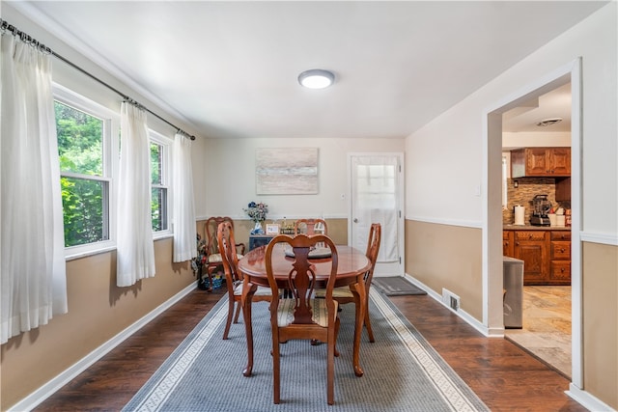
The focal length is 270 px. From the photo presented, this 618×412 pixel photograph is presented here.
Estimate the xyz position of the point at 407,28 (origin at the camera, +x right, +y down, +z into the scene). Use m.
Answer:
(0.61, -1.10, 1.69)

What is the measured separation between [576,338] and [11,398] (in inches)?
129

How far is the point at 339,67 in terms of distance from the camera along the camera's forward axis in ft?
7.11

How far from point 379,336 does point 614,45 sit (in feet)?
8.07

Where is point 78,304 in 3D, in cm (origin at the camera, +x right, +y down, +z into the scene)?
(-163, 70, 193)

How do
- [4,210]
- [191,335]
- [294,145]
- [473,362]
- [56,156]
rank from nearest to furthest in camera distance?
[4,210] → [56,156] → [473,362] → [191,335] → [294,145]

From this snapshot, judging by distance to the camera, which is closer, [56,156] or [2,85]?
[2,85]

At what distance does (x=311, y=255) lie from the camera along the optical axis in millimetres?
2250

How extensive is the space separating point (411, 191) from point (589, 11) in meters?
2.90

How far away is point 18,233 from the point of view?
1443mm

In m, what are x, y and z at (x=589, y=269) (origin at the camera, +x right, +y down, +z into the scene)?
(1.65, 0.38, 1.60)

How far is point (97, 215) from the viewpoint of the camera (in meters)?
2.23

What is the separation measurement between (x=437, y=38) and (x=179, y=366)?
9.50 feet

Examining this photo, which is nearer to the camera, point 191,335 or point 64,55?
point 64,55

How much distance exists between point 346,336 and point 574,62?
2527 millimetres

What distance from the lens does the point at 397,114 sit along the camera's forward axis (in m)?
3.36

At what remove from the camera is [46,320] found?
5.16ft

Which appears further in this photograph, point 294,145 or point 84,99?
point 294,145

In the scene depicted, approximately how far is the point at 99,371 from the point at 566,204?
20.8 ft

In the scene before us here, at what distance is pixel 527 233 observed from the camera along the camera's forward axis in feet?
13.2

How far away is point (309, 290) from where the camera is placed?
5.48 ft

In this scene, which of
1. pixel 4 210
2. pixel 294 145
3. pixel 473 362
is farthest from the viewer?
pixel 294 145

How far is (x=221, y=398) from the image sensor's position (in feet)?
5.43
